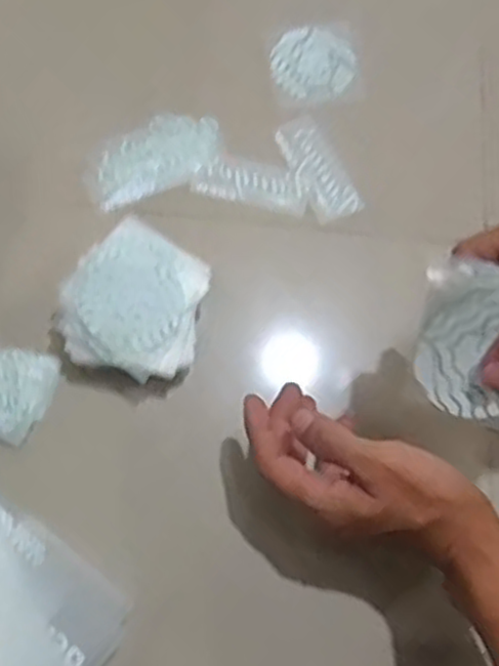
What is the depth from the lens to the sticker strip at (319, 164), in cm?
59.6
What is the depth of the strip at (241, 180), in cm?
58.7
